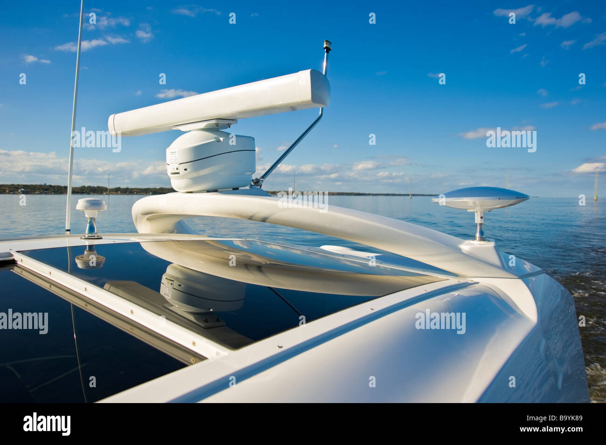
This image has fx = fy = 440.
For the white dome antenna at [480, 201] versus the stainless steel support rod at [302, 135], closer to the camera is the white dome antenna.
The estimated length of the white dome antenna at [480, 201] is 34 centimetres.
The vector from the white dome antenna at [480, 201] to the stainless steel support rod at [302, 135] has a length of 85 centimetres.
